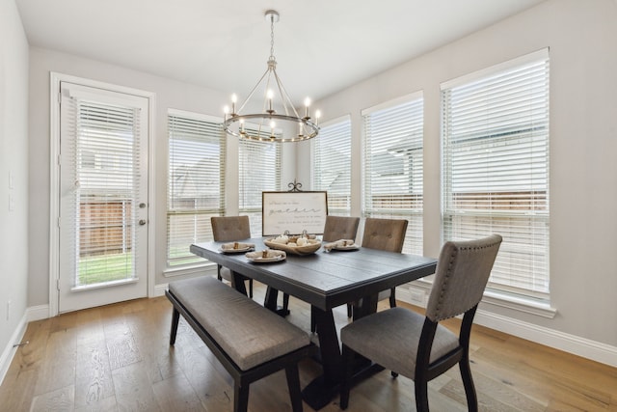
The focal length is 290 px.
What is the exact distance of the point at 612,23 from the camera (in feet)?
6.66

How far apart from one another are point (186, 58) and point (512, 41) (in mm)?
3167

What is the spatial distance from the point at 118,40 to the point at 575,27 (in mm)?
3913

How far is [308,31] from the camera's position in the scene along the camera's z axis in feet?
8.68

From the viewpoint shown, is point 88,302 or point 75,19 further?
point 88,302

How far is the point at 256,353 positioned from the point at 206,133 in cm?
331

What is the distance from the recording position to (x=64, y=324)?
2.74 metres

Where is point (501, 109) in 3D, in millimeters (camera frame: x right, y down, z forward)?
(1725, -861, 2562)

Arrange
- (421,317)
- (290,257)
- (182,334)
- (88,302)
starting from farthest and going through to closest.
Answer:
(88,302) > (182,334) > (290,257) > (421,317)

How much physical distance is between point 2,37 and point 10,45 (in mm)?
289

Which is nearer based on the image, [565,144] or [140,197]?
[565,144]

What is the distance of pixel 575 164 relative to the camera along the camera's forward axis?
218 centimetres

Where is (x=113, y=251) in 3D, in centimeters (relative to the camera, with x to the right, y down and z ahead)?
(-223, 52, 328)

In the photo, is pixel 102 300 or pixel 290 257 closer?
pixel 290 257

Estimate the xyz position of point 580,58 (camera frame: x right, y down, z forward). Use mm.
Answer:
(2046, -1108, 2156)

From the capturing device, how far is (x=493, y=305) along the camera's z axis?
2602 mm

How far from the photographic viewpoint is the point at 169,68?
3.37 m

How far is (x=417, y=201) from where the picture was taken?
3.23 metres

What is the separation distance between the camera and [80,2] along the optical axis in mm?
2258

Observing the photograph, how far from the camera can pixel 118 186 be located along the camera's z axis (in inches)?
130

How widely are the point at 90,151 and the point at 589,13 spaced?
15.3 ft

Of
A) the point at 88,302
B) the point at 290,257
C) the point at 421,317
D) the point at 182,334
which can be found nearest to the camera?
the point at 421,317

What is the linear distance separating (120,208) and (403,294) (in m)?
3.43
